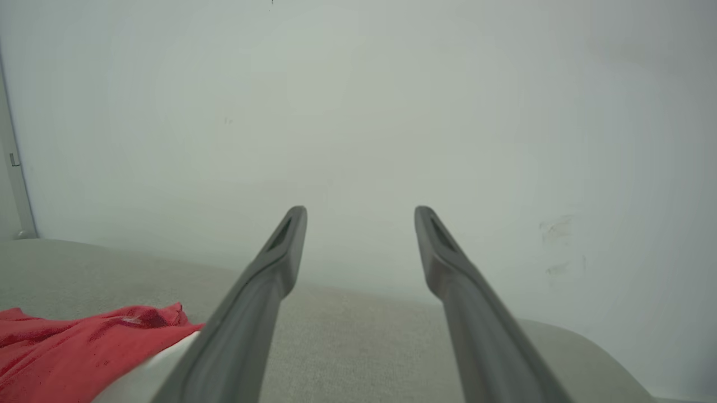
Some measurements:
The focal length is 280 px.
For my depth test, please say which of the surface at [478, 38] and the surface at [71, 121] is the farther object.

The surface at [71, 121]

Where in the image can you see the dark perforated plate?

Not visible

